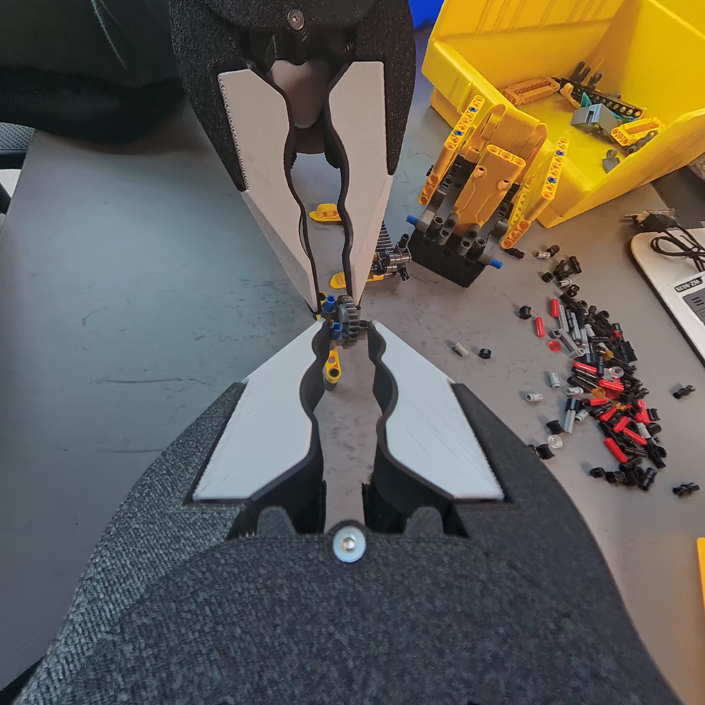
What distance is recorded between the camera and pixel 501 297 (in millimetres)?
232

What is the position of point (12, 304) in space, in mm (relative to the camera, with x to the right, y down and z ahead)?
(-192, -27, 167)

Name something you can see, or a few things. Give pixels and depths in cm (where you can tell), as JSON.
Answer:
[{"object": "gear", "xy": [350, 322], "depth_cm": 14.6}, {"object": "yellow bin", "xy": [496, 49], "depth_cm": 30.5}, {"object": "cable", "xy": [667, 250]}]

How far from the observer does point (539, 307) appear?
0.235 meters

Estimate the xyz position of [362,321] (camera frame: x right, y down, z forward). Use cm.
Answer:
(0.5, -1.6, 15.2)

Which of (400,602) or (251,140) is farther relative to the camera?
(251,140)

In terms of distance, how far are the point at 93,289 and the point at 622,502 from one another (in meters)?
0.350

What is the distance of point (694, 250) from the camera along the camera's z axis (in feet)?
0.937

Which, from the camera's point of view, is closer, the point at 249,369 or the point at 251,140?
the point at 251,140

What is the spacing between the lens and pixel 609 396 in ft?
0.695

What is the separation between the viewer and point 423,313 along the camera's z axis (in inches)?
8.43

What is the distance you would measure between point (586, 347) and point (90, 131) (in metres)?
0.394

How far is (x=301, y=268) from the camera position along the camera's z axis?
0.471 ft

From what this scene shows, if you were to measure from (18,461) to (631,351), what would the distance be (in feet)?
1.260

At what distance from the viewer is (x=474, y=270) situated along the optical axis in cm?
21.1

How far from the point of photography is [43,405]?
0.152 meters

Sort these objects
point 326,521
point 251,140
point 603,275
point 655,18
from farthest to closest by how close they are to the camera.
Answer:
point 655,18 → point 603,275 → point 326,521 → point 251,140

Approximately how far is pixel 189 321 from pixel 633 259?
38.0 centimetres
